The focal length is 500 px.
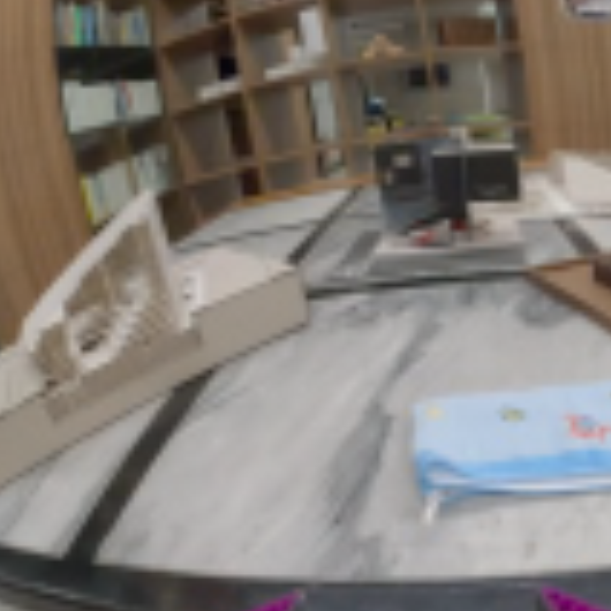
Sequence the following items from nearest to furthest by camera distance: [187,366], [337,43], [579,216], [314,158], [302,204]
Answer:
[187,366], [579,216], [302,204], [337,43], [314,158]

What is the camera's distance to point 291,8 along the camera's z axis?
2.75 meters

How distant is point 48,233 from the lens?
2.00m

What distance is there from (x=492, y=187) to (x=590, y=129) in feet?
7.18

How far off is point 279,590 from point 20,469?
43.5cm

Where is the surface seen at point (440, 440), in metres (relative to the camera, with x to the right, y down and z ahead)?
(0.110, 0.110, 0.391)

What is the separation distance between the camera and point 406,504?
36.5cm

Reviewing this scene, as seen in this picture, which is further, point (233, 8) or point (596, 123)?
point (233, 8)

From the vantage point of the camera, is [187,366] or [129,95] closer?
[187,366]

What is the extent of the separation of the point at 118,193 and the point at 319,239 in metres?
1.71

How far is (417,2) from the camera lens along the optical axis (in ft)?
8.46

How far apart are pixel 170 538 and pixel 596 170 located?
1314 millimetres

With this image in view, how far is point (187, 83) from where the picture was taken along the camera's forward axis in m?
3.28

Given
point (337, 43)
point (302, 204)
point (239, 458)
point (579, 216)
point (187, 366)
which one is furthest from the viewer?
point (337, 43)

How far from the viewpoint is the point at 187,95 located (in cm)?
324.2

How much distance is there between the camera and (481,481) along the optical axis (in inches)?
13.56

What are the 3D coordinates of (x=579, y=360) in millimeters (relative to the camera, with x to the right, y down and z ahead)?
(297, 52, 493)

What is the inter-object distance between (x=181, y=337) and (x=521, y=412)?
0.44 m

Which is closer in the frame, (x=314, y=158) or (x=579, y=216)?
(x=579, y=216)

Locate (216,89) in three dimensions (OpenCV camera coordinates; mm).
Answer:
(-620, -1401, 3000)

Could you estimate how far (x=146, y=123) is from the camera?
2996 millimetres

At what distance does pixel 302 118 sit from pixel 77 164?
5.055ft

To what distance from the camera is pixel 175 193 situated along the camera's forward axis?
321.1 centimetres
